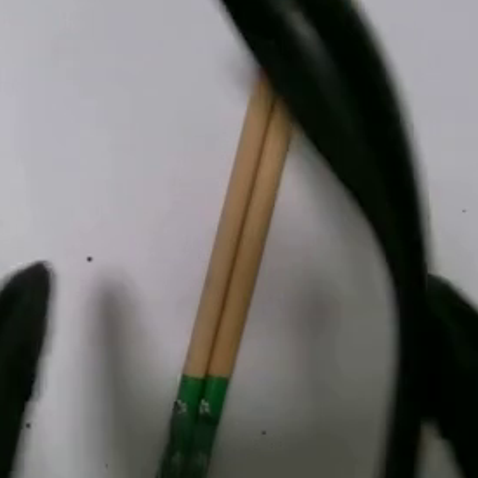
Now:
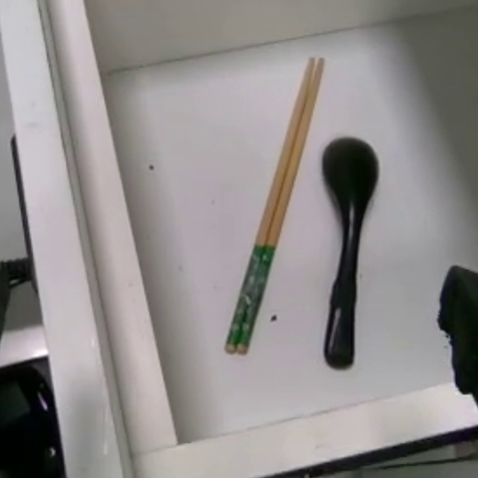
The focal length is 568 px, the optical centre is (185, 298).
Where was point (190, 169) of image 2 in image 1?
[12, 179]
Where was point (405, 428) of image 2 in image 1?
out of view
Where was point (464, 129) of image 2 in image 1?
out of view
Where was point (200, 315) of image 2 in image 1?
out of view
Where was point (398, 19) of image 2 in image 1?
out of view
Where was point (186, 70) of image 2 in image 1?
out of view
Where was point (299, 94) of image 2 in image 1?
out of view
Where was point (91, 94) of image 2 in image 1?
out of view
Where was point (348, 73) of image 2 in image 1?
out of view
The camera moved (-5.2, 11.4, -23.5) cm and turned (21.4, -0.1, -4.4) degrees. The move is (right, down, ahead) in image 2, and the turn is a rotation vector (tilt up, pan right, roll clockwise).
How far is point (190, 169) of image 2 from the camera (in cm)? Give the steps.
Same point in image 1: (12, 179)
Lens distortion: small
With the camera's turn undone = (12, 179) rotated by (-21.4, 0.1, 4.4) degrees = (16, 381)
Parallax in y = 381 - 169 = 212 px
Pixels from centre = 381 - 298 = 83 px
Depth = (focal length * move down - pixels from centre * move ahead) / parallax = (568 * 11.4 - 83 * (-23.5)) / 212 = (6475.2 - (-1950.5)) / 212 = 8425.7 / 212 = 39.7 cm
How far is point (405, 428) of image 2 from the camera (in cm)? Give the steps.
Same point in image 1: out of view, so can't triangulate
Estimated depth ≈ 20.2 cm
